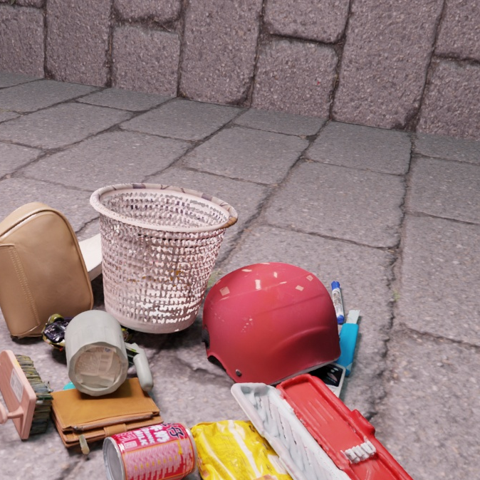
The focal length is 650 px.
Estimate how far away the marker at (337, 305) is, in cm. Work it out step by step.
Opposite edges: (334, 281), (340, 325)
Physical size across the line of sight ~ 8.1 cm
Size in pixels = sqrt((340 - 334)**2 + (325 - 281)**2) = 44 px
Distance from the camera = focal length * physical size / size in pixels = 650 * 8.1 / 44 = 119.7 cm
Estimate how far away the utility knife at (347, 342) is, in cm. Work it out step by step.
Opposite edges: (358, 309), (346, 375)
Physical size across the line of sight ~ 10.9 cm
Size in pixels = sqrt((358 - 346)**2 + (375 - 309)**2) = 67 px
Distance from the camera = focal length * physical size / size in pixels = 650 * 10.9 / 67 = 105.7 cm
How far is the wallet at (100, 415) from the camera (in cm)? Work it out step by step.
Opposite edges: (59, 435), (150, 396)
Physical size across the line of sight ~ 12.7 cm
Size in pixels = sqrt((150 - 59)**2 + (435 - 396)**2) = 99 px
Distance from the camera = focal length * physical size / size in pixels = 650 * 12.7 / 99 = 83.4 cm
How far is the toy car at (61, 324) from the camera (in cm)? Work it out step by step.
Opposite edges: (44, 325), (129, 340)
Physical size across the line of sight ~ 13.2 cm
Size in pixels = sqrt((129 - 44)**2 + (340 - 325)**2) = 86 px
Distance from the camera = focal length * physical size / size in pixels = 650 * 13.2 / 86 = 99.8 cm
